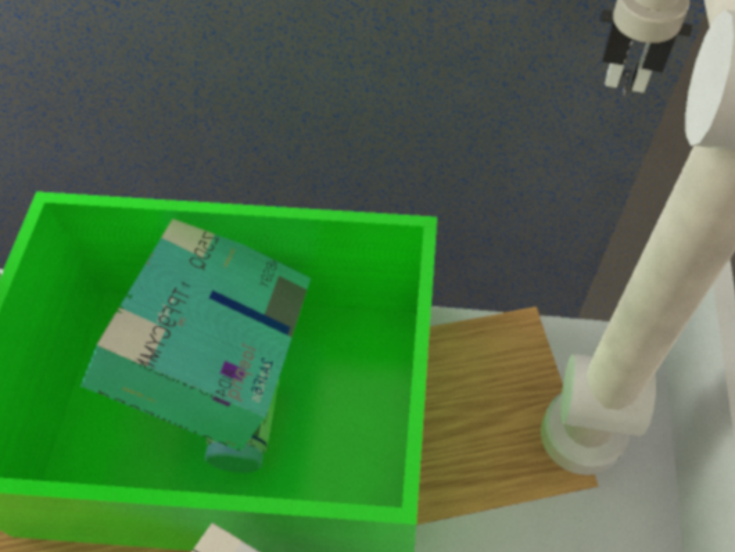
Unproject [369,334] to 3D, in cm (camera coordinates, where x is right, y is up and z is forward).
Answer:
(0.3, -6.9, 82.7)

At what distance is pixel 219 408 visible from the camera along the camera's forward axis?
2.067ft

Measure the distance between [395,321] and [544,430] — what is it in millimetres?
213

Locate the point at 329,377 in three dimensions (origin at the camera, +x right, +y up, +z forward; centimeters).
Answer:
(-4.2, -11.4, 79.9)

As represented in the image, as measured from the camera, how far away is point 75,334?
0.807m

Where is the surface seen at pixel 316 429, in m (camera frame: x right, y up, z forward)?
(-0.054, -0.165, 0.766)

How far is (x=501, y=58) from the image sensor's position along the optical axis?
942mm

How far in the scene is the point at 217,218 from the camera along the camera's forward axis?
727mm

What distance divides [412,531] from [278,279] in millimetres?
304

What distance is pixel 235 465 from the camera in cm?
72.0

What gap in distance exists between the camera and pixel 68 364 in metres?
0.794

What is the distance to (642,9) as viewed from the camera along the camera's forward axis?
716mm

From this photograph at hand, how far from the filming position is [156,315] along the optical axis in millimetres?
647

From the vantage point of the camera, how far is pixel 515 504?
0.714m
